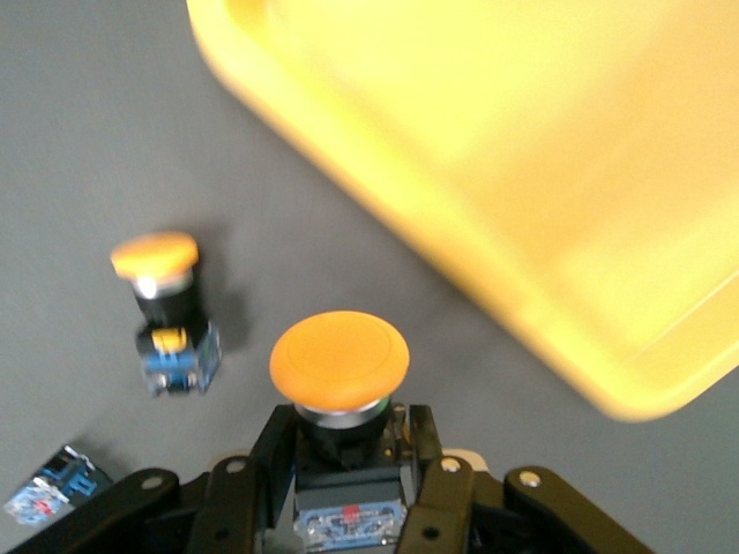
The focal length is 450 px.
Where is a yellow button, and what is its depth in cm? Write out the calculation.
Location: (340, 360)
Edges: (270, 360), (409, 360)
Apparent span = 409 - 270 = 139 px
Actual span: about 4.1 cm
Depth = focal length * actual span / apparent span = 450 * 4.1 / 139 = 13.3 cm
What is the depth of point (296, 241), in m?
0.24
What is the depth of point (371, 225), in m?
0.24
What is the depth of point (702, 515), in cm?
34.4
